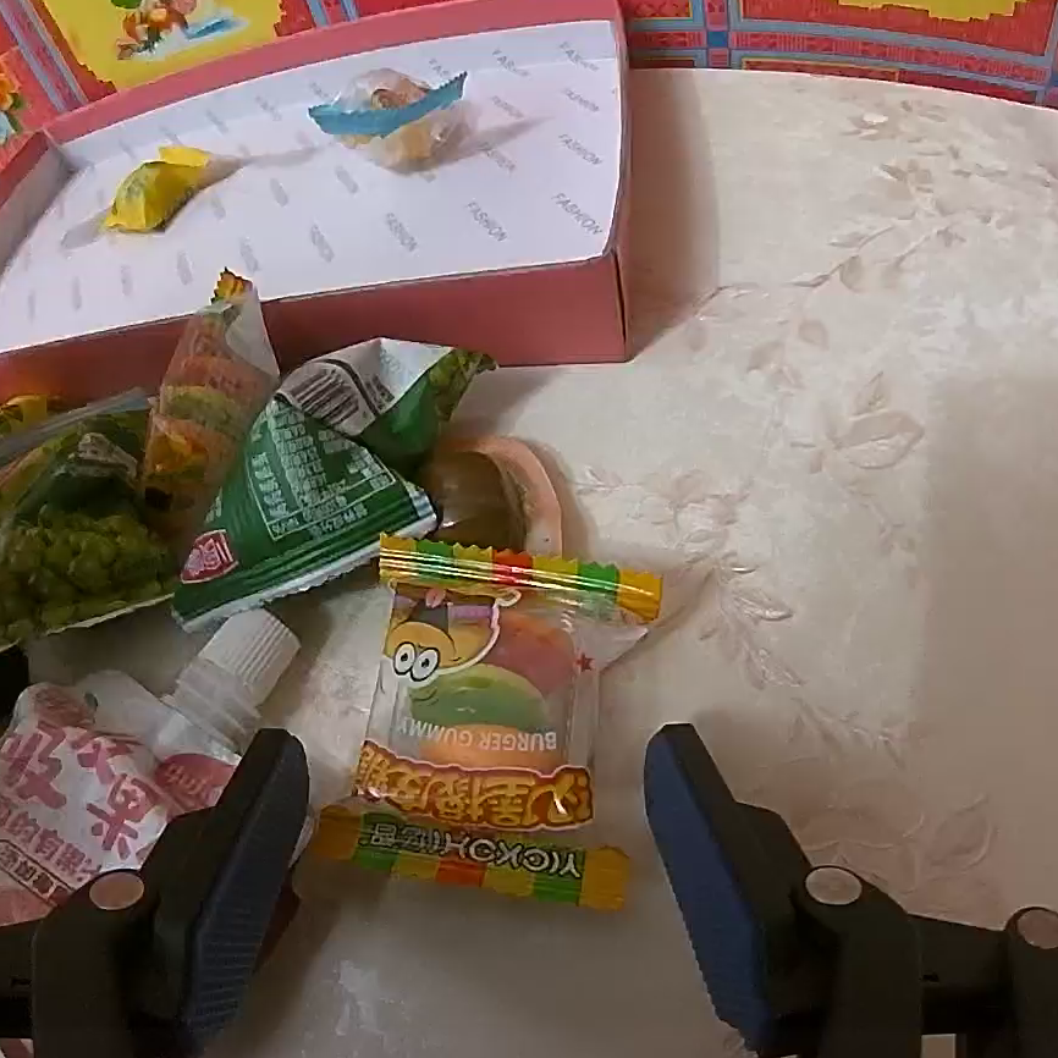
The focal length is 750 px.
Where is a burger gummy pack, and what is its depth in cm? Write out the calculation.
Location: (501, 642)
Endpoints: (485, 829), (523, 554)
Size in pixels = sqrt((523 - 485)^2 + (829 - 554)^2) = 278 px
True size ≈ 4.6 cm
Distance from the camera = focal length * true size / size in pixels = 750 * 4.6 / 278 = 12.4 cm
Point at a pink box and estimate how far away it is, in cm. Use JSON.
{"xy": [494, 249], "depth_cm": 19.6}
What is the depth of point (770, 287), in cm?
17.1
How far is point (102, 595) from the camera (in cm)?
14.4
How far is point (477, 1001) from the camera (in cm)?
11.0
